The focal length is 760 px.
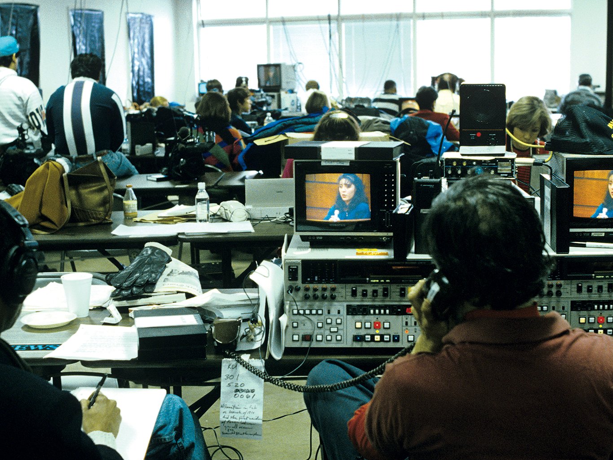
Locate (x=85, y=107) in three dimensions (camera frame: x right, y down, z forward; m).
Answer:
(-1.34, -0.74, 4.59)

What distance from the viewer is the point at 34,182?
3.51 m

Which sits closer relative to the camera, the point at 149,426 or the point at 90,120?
the point at 149,426

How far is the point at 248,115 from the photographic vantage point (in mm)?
10130

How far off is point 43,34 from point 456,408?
11.2 meters

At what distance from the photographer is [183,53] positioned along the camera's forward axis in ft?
51.6

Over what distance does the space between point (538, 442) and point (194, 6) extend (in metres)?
15.5

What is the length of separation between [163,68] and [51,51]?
12.8 ft

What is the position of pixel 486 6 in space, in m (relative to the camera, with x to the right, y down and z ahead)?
(3.33, -4.15, 14.14)

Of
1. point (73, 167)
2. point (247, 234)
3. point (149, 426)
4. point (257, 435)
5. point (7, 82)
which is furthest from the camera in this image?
point (7, 82)

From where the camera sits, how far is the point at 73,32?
1189 cm

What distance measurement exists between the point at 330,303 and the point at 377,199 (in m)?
0.44

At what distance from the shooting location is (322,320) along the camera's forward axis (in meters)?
2.20

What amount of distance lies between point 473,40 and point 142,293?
12.9m

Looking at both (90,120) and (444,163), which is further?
(90,120)

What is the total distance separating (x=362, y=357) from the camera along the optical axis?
217cm

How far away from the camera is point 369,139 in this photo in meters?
3.78

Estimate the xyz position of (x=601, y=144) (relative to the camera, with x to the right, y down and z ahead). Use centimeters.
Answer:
(95, -28, 246)

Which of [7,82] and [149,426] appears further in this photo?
[7,82]

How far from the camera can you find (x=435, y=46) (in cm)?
1455

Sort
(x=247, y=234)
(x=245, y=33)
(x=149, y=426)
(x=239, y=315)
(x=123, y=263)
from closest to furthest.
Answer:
(x=149, y=426) < (x=239, y=315) < (x=247, y=234) < (x=123, y=263) < (x=245, y=33)

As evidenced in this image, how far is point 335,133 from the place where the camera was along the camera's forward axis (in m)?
3.71

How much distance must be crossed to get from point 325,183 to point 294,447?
4.17ft
